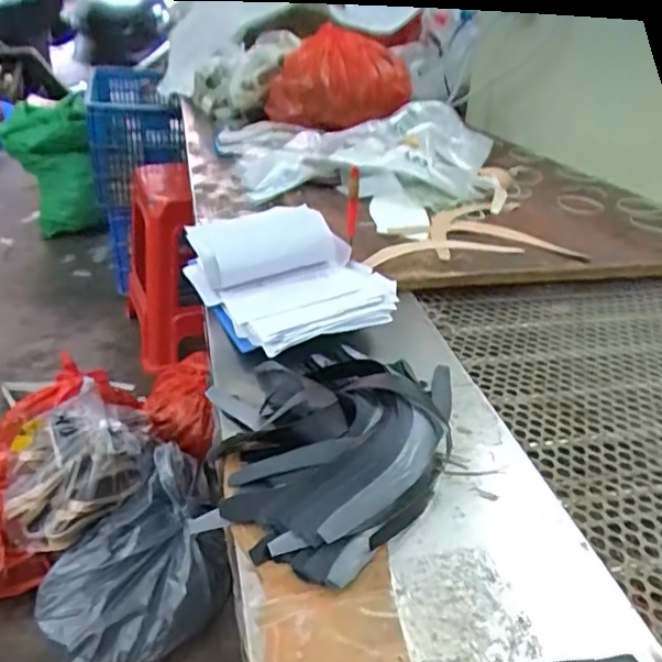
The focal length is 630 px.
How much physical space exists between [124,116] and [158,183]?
482 mm

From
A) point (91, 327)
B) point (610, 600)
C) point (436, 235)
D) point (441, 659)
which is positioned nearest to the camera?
point (441, 659)

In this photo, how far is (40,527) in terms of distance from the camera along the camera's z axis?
3.625 ft

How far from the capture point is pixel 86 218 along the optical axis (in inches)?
86.58

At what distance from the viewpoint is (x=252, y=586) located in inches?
15.30

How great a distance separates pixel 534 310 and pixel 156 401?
0.955m

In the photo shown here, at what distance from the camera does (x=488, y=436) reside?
20.41 inches

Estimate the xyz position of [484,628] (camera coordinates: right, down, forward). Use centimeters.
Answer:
(8.9, 17.3, 36.7)

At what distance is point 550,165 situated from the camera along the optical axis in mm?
1157

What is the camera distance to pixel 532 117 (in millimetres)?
1186

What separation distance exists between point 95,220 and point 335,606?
2.020 metres

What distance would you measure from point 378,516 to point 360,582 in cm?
4.4

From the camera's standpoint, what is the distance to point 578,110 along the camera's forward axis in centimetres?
115.0

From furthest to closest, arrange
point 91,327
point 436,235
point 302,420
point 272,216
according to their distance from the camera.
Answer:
point 91,327 > point 436,235 > point 272,216 > point 302,420

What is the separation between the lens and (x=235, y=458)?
47.7 centimetres

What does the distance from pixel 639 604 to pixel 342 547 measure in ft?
0.656

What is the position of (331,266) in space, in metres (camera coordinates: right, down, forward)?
(0.001, -0.071, 0.701)

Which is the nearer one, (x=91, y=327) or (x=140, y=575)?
(x=140, y=575)

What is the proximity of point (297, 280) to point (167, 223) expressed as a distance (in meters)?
0.887

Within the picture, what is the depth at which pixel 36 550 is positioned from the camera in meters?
1.118

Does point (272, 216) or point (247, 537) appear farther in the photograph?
point (272, 216)

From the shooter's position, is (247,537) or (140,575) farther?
(140,575)

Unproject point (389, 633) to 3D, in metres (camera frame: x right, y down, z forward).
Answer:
(0.034, 0.173, 0.361)
